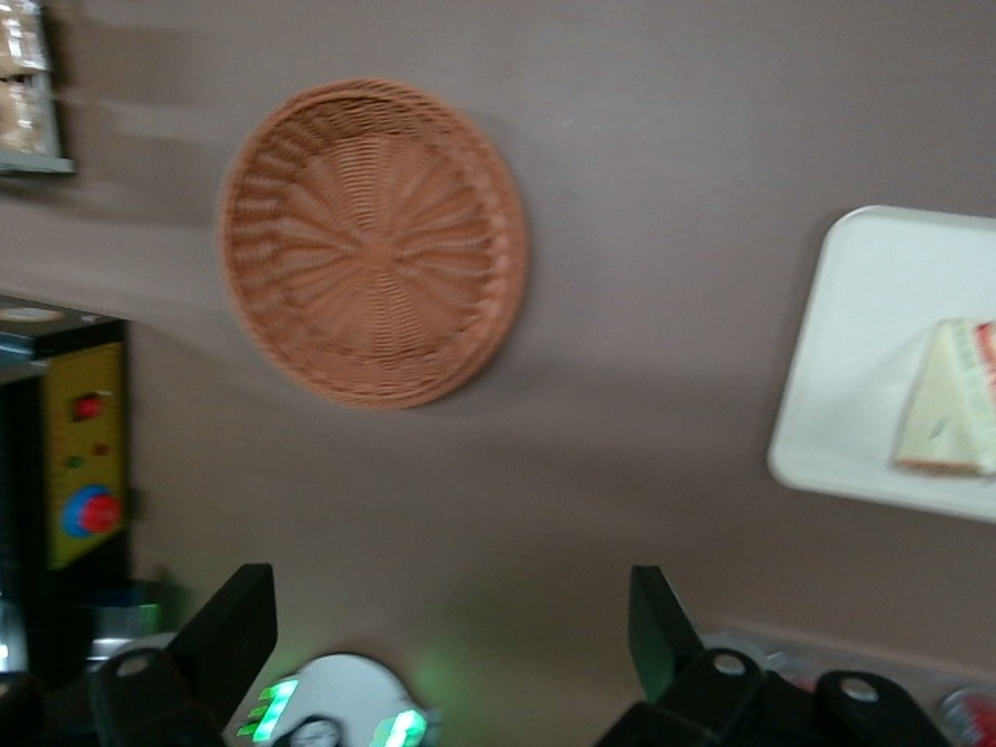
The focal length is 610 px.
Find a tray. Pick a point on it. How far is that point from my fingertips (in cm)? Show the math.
Where the fingertips would meet: pixel (457, 574), depth ≈ 16.3 cm
Tray: pixel (870, 343), depth ≈ 54.9 cm
Forward = object depth - fingertip depth = 54.9 - 16.3 = 38.6 cm
Right of the fingertips ≈ 35.0 cm
Down from the fingertips ≈ -8.8 cm
Straight-line distance = √(forward² + right² + down²) = √(38.6² + 35.0² + (-8.8)²) = 52.8 cm
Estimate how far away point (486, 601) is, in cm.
68.3
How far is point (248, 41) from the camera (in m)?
0.568
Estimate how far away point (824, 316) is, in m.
0.550
